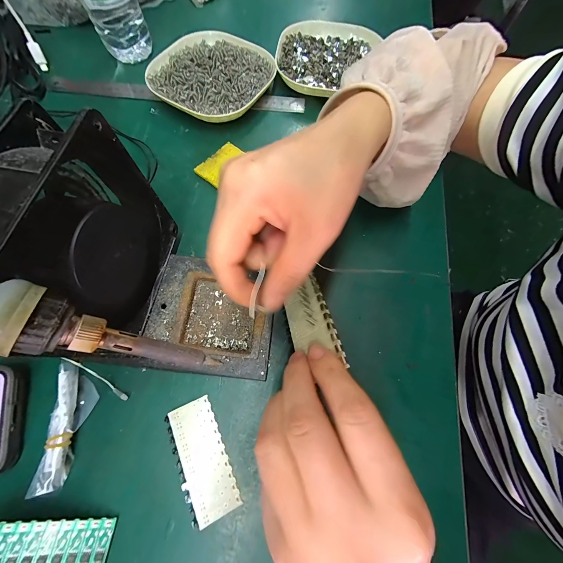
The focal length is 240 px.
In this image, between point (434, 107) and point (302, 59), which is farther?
point (302, 59)

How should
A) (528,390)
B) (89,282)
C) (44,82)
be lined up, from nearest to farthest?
(89,282), (528,390), (44,82)

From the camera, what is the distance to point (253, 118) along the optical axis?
0.303 m

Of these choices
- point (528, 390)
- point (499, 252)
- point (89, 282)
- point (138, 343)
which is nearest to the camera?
point (138, 343)

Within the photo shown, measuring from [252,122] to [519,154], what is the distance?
0.272 m

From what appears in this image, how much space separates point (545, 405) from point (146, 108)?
1.716 feet

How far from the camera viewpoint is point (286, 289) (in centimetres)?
14.2

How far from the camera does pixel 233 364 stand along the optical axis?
0.197 metres

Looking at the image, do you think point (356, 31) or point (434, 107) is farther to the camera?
point (356, 31)

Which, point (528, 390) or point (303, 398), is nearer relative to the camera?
point (303, 398)

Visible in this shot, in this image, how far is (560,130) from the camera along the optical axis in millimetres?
175

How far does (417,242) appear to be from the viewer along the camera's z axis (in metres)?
0.251

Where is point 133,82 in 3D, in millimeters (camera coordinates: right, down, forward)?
(-195, -262, 317)

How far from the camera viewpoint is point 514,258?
43.64 inches

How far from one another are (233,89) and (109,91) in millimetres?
163

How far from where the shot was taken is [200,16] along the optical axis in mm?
380

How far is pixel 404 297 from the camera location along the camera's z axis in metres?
0.235

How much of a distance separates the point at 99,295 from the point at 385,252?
245 mm

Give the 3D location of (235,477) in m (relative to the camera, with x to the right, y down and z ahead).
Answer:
(-0.035, 0.148, 0.182)

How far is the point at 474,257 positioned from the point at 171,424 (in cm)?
144.0

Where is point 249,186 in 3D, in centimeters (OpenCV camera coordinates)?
(-1.5, -4.5, 11.5)

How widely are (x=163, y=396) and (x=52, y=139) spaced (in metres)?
0.188

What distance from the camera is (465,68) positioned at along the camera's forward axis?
7.68 inches
